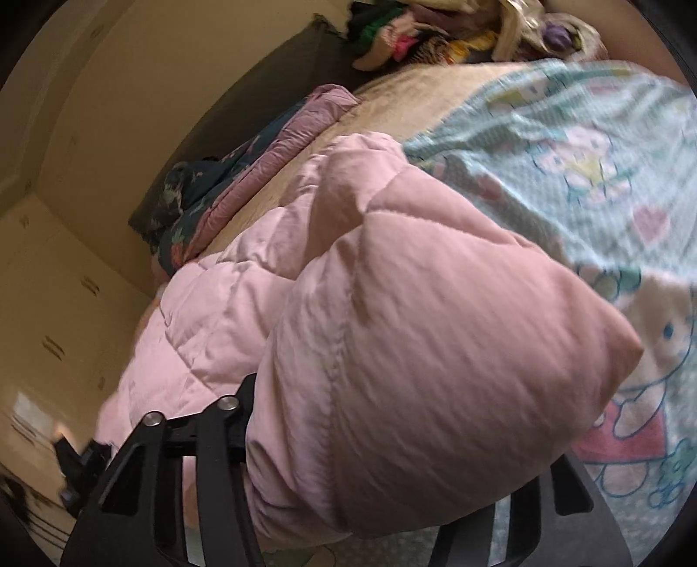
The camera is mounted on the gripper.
Question: Looking at this photo, is point (235,133) or point (517,204) farther from where the picture was taken?
Answer: Point (235,133)

Question: How far is point (154,417) from me, looking through this camera? [centimetres]
Answer: 6 centimetres

Question: how far away is point (274,158) from the camera in this shot
[centimetres]
Answer: 93 centimetres

Question: Estimate the depth separation of point (137,313) relative to point (210,199). [centimetres]
Answer: 106 centimetres

Question: What depth does the camera see point (355,82) at? [centimetres]
Answer: 135 centimetres

Question: Compute the norm of the vector from point (154,417) to point (235,133). [centimetres]
Answer: 188 centimetres

